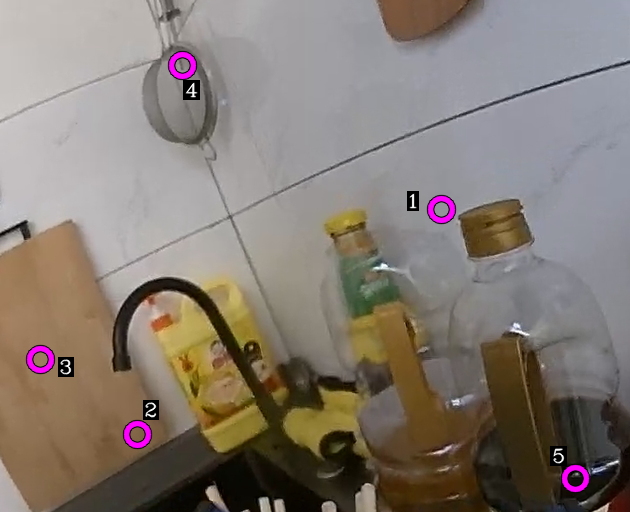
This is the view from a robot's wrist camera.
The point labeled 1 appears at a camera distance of 17 inches.
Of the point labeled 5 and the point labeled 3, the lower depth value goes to the point labeled 5.
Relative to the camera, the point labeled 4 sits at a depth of 27 inches.
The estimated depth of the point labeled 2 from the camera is 30 inches.
